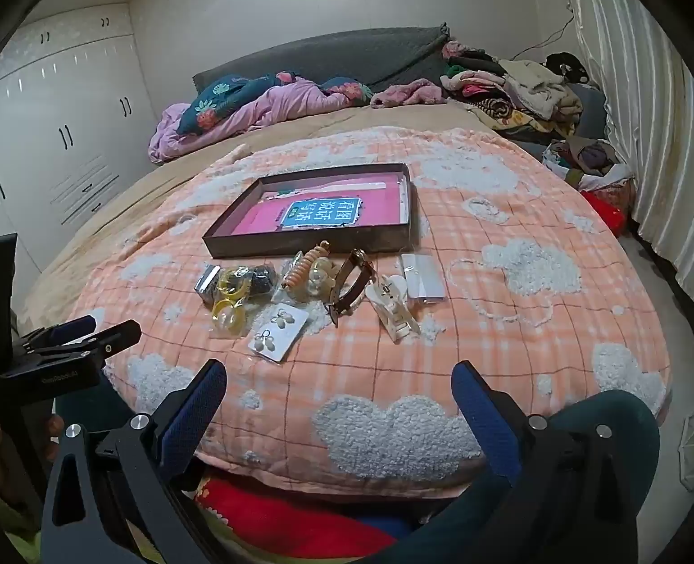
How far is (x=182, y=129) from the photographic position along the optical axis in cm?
128.2

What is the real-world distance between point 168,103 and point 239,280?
302.9 centimetres

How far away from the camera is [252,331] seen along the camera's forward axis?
0.289 metres

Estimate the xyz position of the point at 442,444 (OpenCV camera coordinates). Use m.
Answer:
(0.082, 0.137, 0.194)

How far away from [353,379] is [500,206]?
1.178 ft

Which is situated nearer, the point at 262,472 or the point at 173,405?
the point at 173,405

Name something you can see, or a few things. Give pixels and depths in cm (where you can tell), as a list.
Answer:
- coiled orange hair tie (304, 264)
- white earring card (277, 335): 27.0 cm
- brown-strap watch (349, 284): 32.0 cm
- clear packet (422, 274)

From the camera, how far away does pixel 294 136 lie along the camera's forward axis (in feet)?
3.309

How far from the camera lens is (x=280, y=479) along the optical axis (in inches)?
8.84

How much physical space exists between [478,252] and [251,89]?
1720 millimetres

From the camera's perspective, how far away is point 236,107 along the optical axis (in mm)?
1339

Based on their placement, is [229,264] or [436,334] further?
[229,264]

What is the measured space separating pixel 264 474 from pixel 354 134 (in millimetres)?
910

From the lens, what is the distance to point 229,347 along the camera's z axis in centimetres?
27.5

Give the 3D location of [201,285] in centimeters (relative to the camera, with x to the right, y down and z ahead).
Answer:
(-18.5, 0.4, 31.7)

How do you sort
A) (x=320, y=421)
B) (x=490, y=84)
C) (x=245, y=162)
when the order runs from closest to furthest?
(x=320, y=421)
(x=245, y=162)
(x=490, y=84)

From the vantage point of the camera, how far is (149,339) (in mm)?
299

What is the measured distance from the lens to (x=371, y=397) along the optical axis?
22.3 centimetres
